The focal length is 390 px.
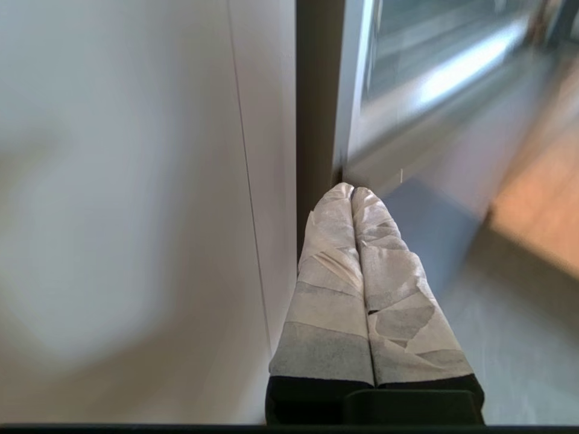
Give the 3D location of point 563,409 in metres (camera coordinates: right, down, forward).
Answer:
(0.712, 0.501, 0.964)

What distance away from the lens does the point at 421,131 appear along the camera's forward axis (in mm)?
498

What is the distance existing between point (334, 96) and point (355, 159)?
0.100 metres

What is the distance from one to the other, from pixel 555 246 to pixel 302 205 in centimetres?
122.8

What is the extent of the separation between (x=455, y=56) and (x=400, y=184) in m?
0.223

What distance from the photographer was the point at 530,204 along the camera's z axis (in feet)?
4.689

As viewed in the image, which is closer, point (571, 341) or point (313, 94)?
point (313, 94)

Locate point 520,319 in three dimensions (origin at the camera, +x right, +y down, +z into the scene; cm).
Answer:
(69.5, 30.9, 113.4)

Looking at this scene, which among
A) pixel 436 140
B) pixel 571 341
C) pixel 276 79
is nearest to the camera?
pixel 276 79

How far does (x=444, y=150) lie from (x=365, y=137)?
12.1 cm

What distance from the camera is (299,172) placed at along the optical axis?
0.444 metres

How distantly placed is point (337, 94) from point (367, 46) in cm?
5.2

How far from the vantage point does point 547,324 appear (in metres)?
1.120

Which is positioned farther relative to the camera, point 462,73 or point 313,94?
point 462,73

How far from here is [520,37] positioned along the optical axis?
64.4 cm

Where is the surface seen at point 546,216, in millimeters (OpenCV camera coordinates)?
(949, -3, 1388)

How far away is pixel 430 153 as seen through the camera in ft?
1.561

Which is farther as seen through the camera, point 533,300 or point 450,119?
point 533,300

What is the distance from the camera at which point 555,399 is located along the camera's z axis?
98.1 cm

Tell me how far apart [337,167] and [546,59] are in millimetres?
509

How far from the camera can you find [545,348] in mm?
1071

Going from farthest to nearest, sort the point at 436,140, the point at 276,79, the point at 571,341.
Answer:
the point at 571,341 → the point at 436,140 → the point at 276,79

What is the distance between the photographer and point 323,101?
38.7 centimetres
